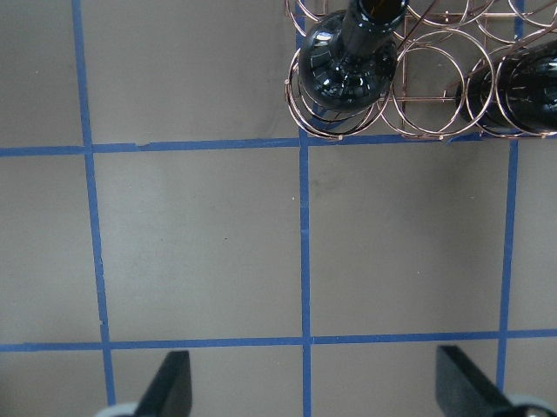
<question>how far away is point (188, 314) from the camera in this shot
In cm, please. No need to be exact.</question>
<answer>49 cm from the camera.</answer>
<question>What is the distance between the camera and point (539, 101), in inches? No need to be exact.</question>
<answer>It's about 12 in away.</answer>
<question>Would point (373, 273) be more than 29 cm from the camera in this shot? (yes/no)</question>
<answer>Yes.</answer>
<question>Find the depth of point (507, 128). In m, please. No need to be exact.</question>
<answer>0.38 m.</answer>
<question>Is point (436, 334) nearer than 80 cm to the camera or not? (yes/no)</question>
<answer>Yes.</answer>
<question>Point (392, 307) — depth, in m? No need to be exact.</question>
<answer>Its depth is about 0.48 m.</answer>
